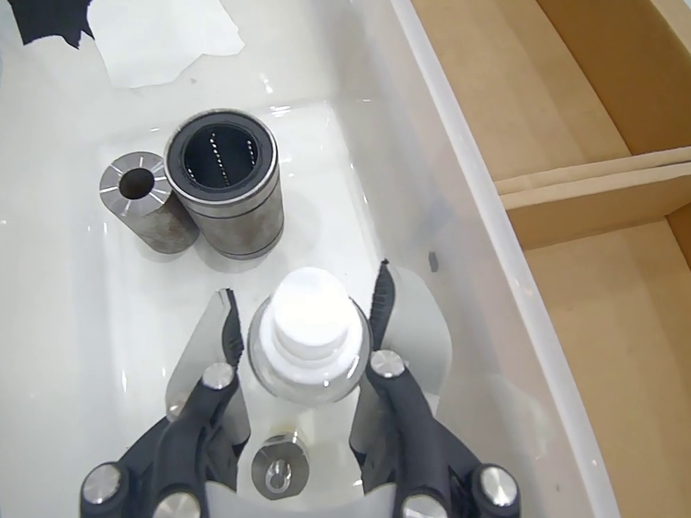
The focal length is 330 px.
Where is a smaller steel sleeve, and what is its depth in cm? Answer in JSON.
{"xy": [143, 206], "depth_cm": 16.3}
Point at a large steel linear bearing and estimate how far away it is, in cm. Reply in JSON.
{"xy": [226, 191], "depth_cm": 14.5}
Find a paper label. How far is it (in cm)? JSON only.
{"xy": [161, 30], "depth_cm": 17.1}
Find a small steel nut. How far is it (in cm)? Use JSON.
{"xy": [278, 471], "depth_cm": 13.8}
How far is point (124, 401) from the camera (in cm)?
18.6
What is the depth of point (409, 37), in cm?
13.4
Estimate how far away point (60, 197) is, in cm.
20.8
